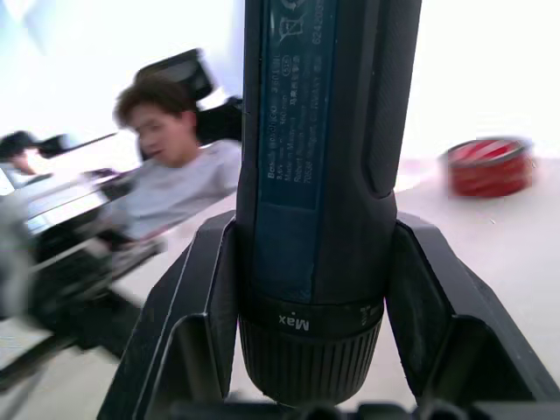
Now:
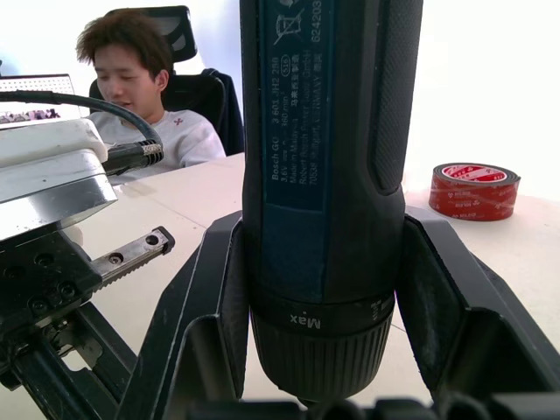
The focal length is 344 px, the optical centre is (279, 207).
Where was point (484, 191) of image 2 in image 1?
[494, 167]
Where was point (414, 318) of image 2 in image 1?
on the gripper
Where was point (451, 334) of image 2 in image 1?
on the gripper
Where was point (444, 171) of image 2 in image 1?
[457, 153]
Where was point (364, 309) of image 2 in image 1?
on the gripper
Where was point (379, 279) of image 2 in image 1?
on the gripper
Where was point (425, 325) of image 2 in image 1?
on the gripper
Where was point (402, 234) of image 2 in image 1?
on the gripper
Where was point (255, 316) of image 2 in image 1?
on the gripper
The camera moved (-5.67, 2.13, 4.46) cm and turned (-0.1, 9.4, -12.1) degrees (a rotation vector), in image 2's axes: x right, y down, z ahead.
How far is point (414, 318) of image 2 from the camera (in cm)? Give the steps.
Match in image 1: it moves with the camera, so can't triangulate
Depth by eye ≈ 7.4 cm
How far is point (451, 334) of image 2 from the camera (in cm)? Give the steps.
Match in image 1: it moves with the camera, so can't triangulate
Depth by eye ≈ 6.0 cm
